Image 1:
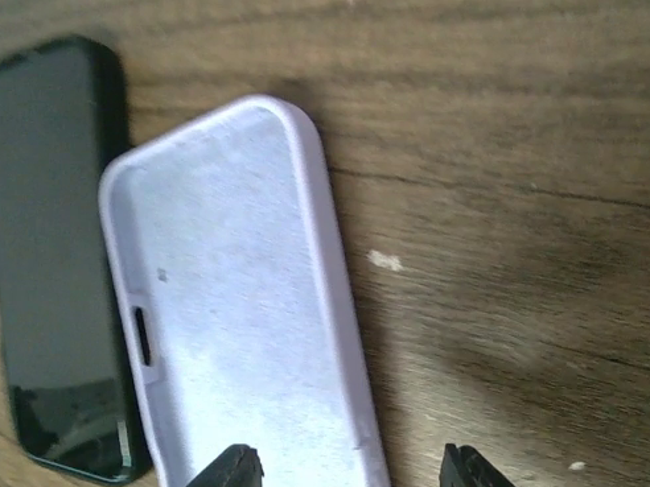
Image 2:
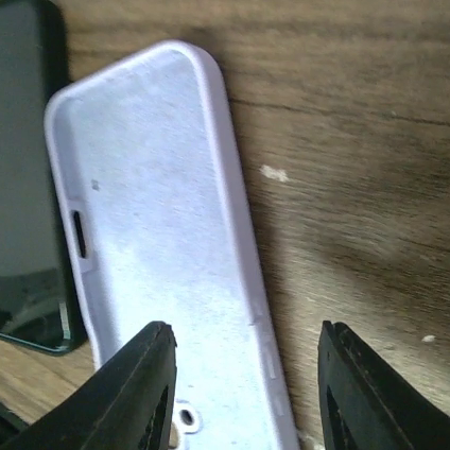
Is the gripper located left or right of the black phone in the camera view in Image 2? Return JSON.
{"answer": "right"}
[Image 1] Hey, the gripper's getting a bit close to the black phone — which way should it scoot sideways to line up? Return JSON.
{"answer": "left"}
